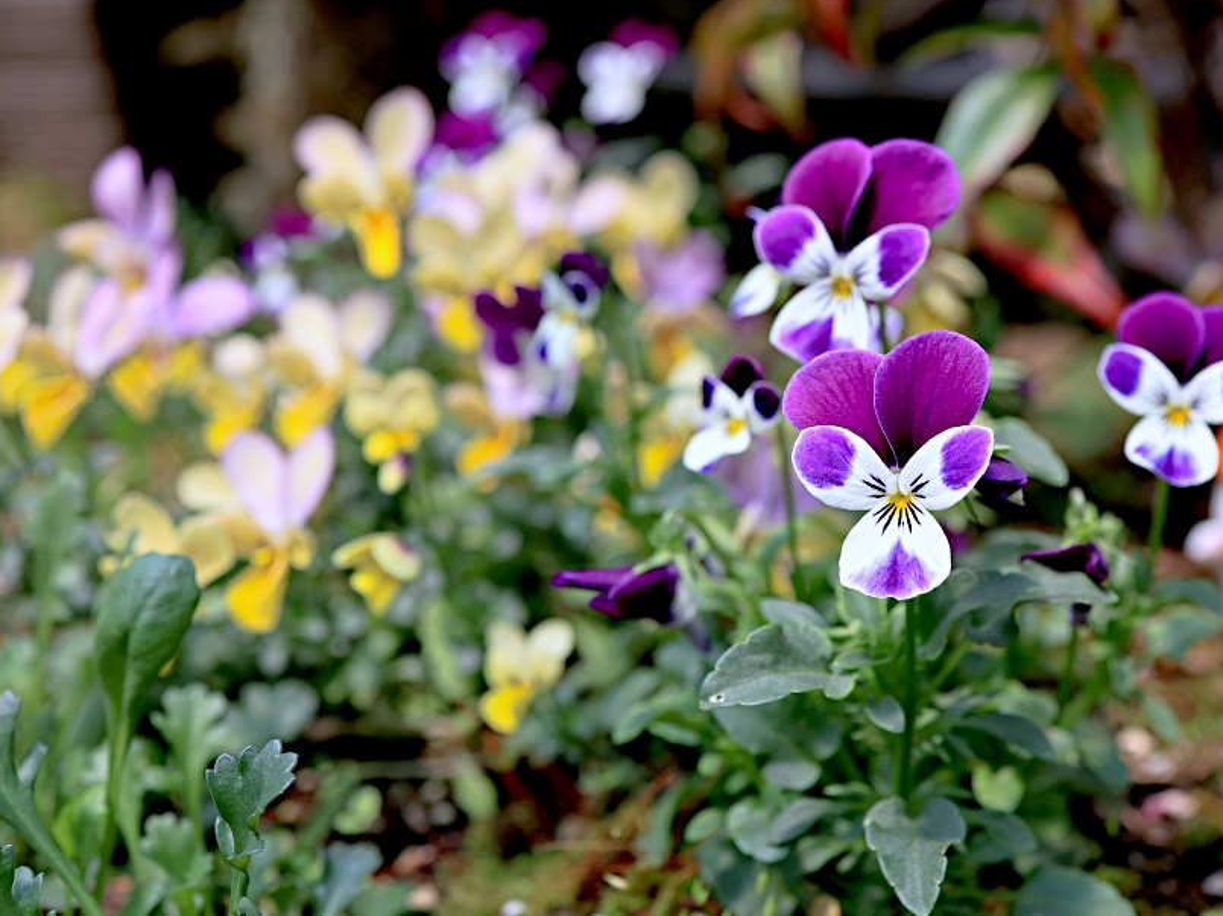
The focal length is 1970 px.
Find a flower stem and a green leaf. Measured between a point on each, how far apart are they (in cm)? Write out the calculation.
Flower stem: at (910, 696), depth ≈ 31.5 cm
Green leaf: at (140, 631), depth ≈ 34.0 cm
Difference in the image plane ≈ 13.1 cm
Depth difference = 34.0 - 31.5 = 2.5 cm
Straight-line distance = √(difference in the image plane² + depth difference²) = √(13.1² + 2.5²) = 13.3 cm
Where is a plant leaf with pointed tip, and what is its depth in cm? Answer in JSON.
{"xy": [774, 669], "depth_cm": 30.8}
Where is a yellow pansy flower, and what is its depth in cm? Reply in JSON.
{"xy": [262, 515], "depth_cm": 38.5}
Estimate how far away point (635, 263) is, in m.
0.49
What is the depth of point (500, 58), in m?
0.54
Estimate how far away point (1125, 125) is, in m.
0.46
